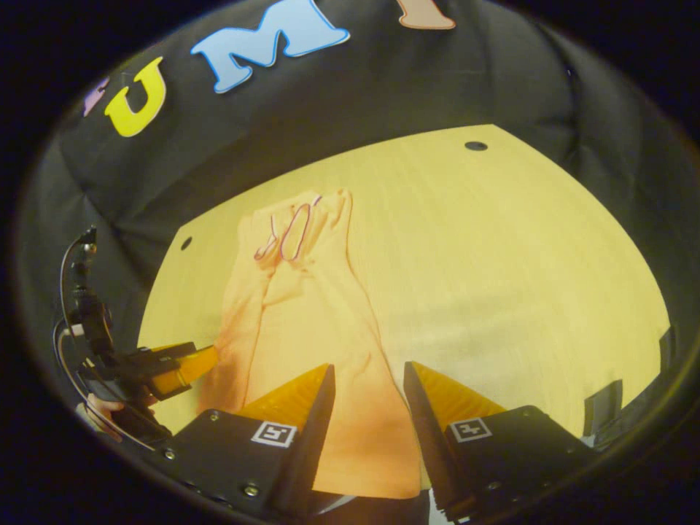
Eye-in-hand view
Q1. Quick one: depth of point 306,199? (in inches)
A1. 19.1 in

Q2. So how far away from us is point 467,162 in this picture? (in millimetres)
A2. 393 mm

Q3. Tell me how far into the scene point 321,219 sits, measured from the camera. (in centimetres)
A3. 41.3 cm

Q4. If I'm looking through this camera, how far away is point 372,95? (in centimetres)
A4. 44.3 cm

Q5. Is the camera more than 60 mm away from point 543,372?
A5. yes

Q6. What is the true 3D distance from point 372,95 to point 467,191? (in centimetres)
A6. 38.5 cm

